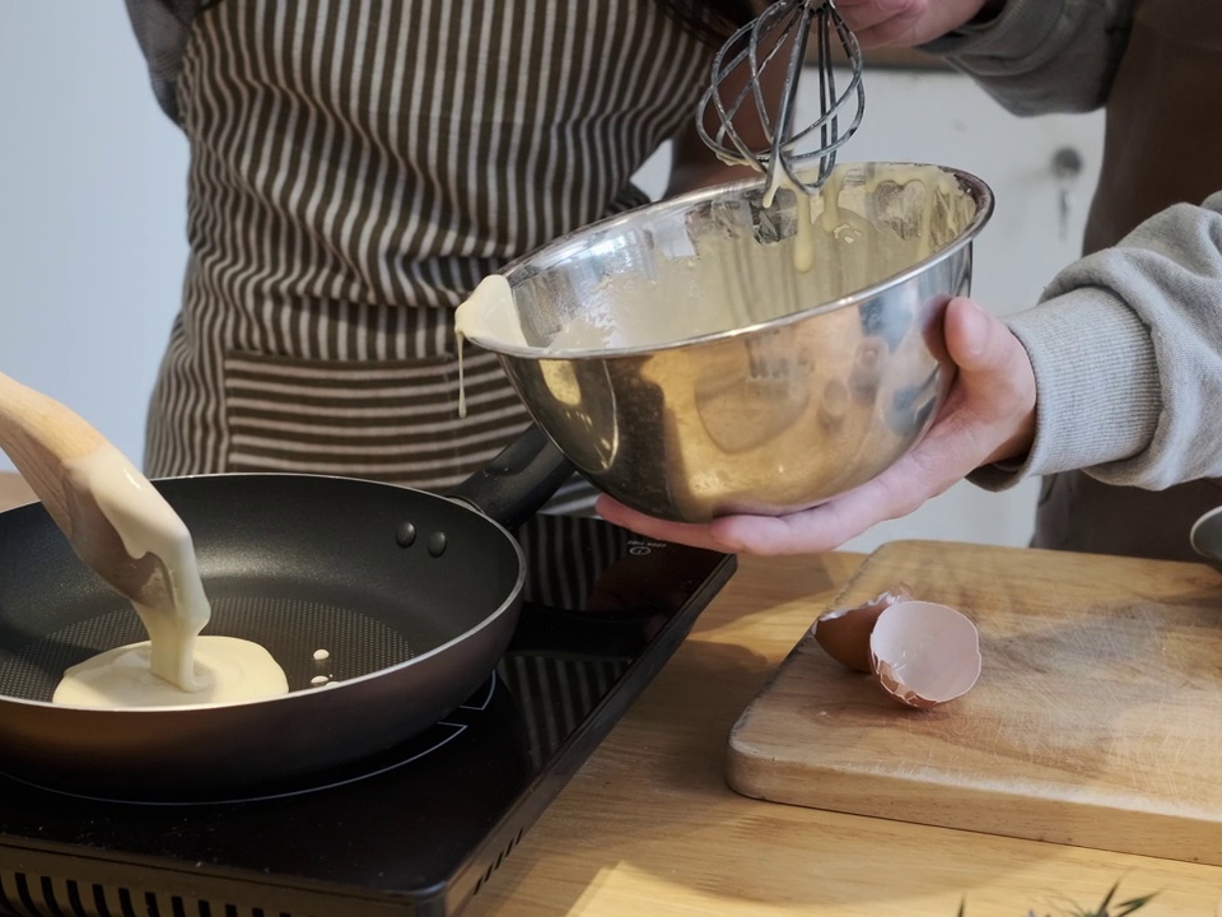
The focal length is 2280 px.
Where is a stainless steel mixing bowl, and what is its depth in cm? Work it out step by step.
Pixel: (746, 340)
Endpoints: (526, 404), (966, 271)
Apparent size = sqrt((966 - 526)**2 + (404 - 271)**2) = 460 px
Real size ~ 17.9 cm
Depth = focal length * real size / apparent size = 2280 * 17.9 / 460 = 88.7 cm
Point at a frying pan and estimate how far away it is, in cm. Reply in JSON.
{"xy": [259, 587], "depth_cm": 104.4}
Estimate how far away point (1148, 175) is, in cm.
122.3
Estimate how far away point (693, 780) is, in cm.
96.6
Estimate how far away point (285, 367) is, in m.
1.223
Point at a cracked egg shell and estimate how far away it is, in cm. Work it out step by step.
Pixel: (924, 653)
Endpoints: (870, 636), (982, 673)
Apparent size = sqrt((982 - 870)**2 + (673 - 636)**2) = 118 px
Real size ~ 5.1 cm
Depth = focal length * real size / apparent size = 2280 * 5.1 / 118 = 98.5 cm
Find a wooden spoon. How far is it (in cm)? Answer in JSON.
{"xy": [51, 459], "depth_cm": 91.5}
